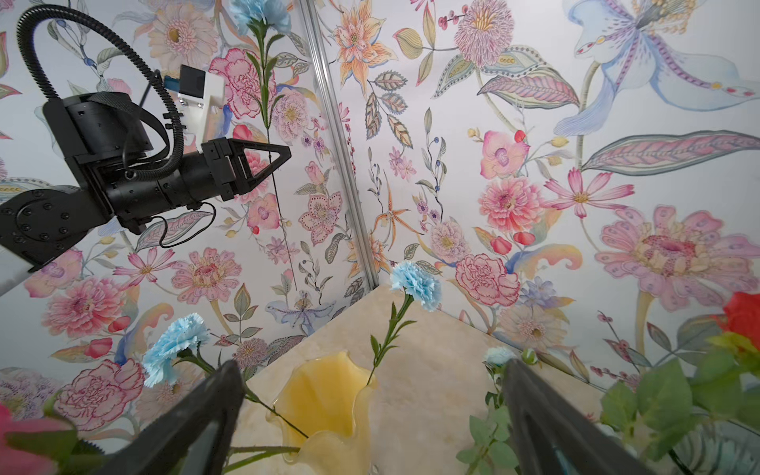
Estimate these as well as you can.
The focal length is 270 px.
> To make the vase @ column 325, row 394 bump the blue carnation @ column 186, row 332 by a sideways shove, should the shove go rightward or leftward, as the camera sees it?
leftward
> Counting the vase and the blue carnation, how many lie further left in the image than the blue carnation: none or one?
none
